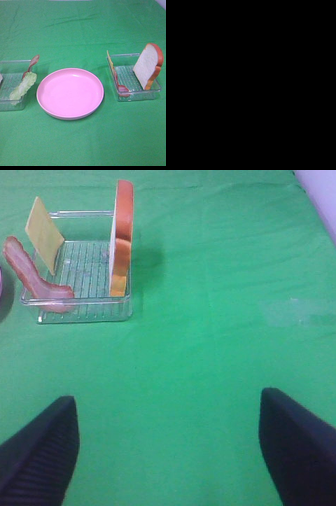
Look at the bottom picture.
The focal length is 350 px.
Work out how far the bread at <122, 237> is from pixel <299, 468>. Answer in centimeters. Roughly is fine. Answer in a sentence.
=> Between the bread at <122, 237> and pixel <299, 468>, the distance is 36 cm.
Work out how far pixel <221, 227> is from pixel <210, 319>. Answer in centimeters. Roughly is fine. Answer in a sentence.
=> Between pixel <221, 227> and pixel <210, 319>, the distance is 21 cm.
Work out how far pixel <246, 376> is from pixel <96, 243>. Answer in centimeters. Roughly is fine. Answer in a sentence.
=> Between pixel <246, 376> and pixel <96, 243>, the distance is 32 cm.
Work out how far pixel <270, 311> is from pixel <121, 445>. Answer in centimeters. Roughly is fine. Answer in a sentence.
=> Between pixel <270, 311> and pixel <121, 445>, the distance is 27 cm.
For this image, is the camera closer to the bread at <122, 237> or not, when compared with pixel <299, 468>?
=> No.
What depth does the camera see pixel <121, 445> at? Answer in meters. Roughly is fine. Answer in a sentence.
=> Seen from the camera, pixel <121, 445> lies at a depth of 0.37 m.
